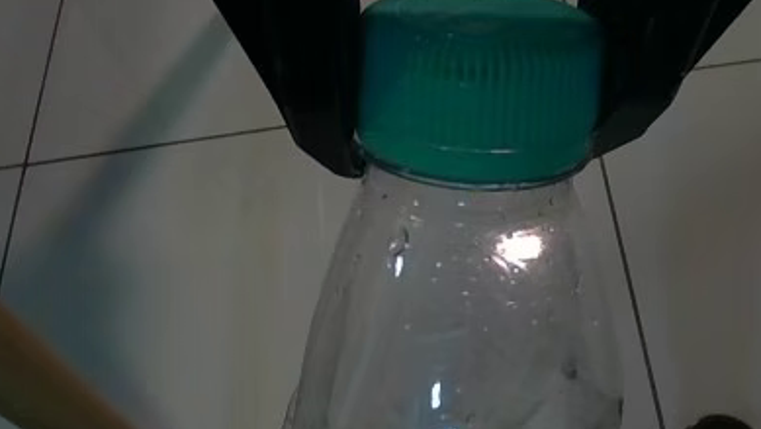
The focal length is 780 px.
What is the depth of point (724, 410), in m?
0.576
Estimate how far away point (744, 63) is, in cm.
70.8
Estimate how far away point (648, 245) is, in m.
0.633
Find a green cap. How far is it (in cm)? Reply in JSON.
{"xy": [482, 81], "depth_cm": 8.3}
